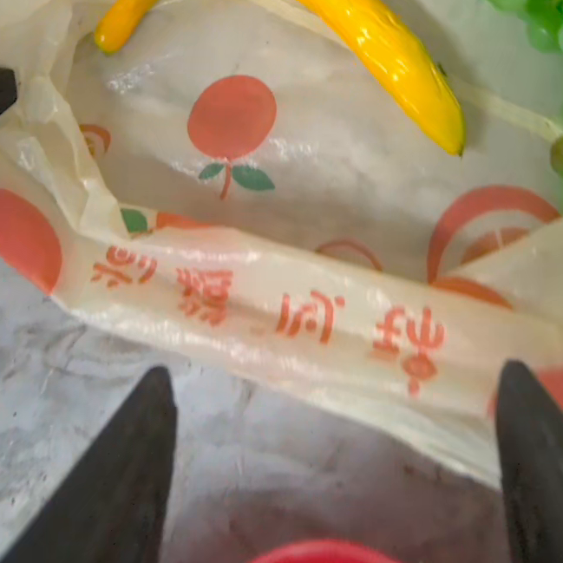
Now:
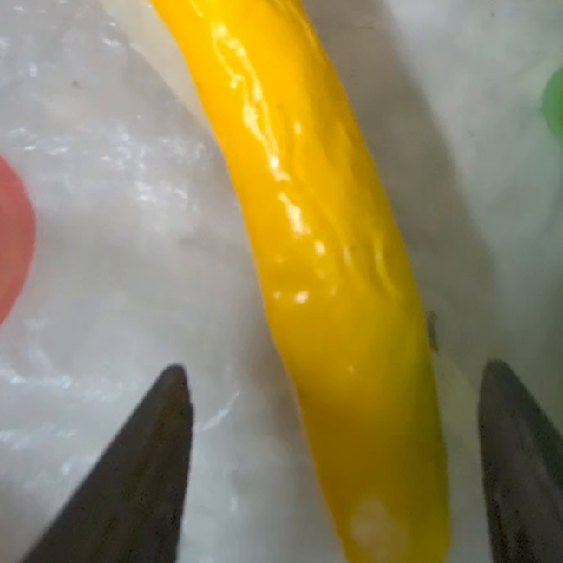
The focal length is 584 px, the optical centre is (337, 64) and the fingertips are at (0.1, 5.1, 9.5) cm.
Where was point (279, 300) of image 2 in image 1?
[387, 80]
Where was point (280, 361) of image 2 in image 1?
[383, 105]
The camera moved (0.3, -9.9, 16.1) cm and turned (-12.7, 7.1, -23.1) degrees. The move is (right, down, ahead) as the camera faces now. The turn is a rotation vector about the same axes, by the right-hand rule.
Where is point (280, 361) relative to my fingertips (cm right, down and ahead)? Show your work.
Match in image 1: (383, 105)
Lens distortion: small
Without the rotation = (383, 105) rotated by (12.7, -7.1, 23.1) degrees = (318, -21)
Disparity in y = -21 − 361 = -382 px
Pixels from centre = -21 − 64 = -85 px
Depth = (focal length × move down − pixels from centre × move ahead) / disparity = (584 × (-9.9) − (-85) × 16.1) / (-382) = (-5781.6 − (-1368.5)) / (-382) = -4413.1 / (-382) = 11.6 cm
Right of the camera ≈ -1.1 cm
Down from the camera ≈ 5.5 cm
Offset = (right, down, depth) − fingertips = (-1.1, 5.5, 11.6) − (0.1, 5.1, 9.5) = (-1.2, 0.4, 2.1) cm
Between the fingers? no
